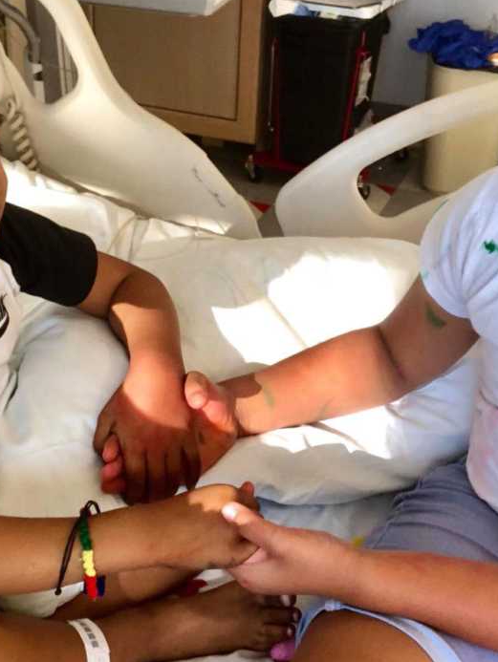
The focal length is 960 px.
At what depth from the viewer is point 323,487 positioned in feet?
3.63

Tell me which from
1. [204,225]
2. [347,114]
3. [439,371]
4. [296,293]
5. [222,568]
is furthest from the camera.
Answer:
[347,114]

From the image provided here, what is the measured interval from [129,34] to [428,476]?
2.27m

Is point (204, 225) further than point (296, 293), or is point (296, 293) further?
point (204, 225)

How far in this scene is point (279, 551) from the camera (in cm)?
85

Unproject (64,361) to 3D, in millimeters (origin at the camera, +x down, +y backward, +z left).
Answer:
(36, -1123, 217)

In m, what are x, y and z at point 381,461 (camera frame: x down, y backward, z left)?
(0.15, -1.13, -0.16)

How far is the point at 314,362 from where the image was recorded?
3.78ft

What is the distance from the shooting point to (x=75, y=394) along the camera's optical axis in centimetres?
109

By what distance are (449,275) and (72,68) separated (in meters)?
1.27

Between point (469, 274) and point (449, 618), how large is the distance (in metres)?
0.35

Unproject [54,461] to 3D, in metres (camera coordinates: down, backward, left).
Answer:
(0.14, -1.03, 0.21)

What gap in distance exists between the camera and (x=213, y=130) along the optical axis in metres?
3.06

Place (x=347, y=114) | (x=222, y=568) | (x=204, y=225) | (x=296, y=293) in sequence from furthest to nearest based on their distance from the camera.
(x=347, y=114) > (x=204, y=225) > (x=296, y=293) > (x=222, y=568)

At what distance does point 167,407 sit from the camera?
3.54 feet

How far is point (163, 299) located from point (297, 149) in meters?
1.89

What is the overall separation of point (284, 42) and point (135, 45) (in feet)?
1.58

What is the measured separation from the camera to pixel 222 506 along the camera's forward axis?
2.95 feet

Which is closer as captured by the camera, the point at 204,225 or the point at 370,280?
the point at 370,280

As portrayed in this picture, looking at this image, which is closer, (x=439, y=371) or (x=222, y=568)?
(x=222, y=568)

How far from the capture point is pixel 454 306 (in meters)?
1.03

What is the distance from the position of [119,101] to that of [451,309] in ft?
2.65

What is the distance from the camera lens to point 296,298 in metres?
1.33
